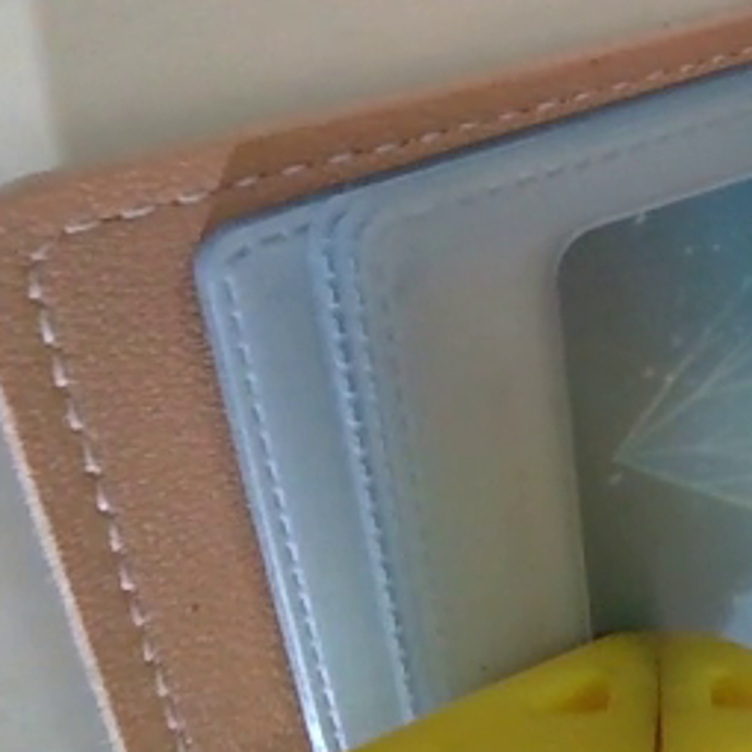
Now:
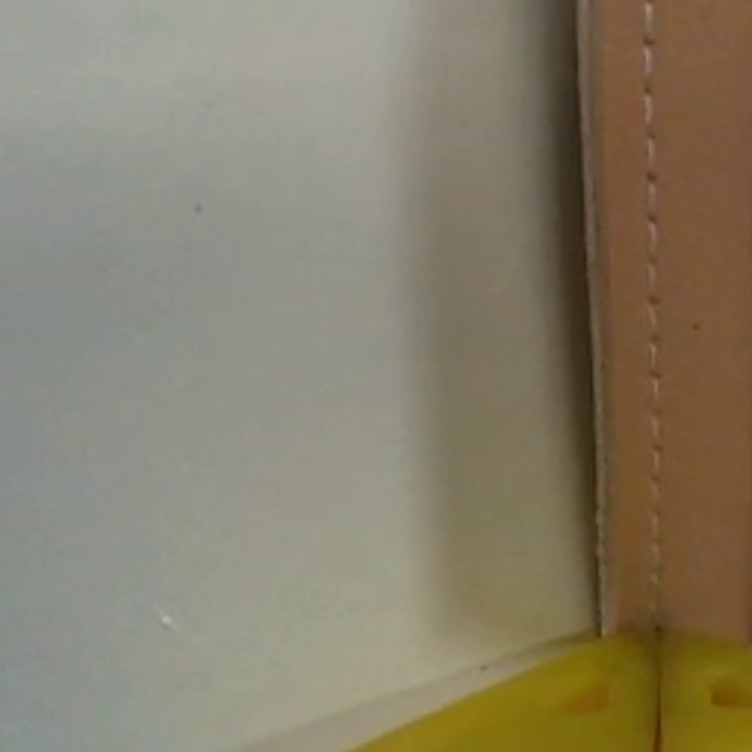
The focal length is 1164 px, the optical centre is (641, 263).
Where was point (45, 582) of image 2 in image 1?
out of view
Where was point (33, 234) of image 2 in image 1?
out of view
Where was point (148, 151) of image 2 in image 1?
out of view
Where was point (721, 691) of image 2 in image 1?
on the gripper
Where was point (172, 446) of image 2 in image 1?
out of view
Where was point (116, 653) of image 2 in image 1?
out of view
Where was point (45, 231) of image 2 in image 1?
out of view
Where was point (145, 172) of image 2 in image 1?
out of view
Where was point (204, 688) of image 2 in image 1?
out of view
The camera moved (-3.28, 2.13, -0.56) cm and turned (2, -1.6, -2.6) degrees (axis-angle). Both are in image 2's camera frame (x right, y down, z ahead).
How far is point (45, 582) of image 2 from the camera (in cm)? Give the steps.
Same point in image 1: out of view, so can't triangulate
Depth ≈ 6.9 cm
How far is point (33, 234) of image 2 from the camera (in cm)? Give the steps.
Same point in image 1: out of view, so can't triangulate
Depth ≈ 6.2 cm
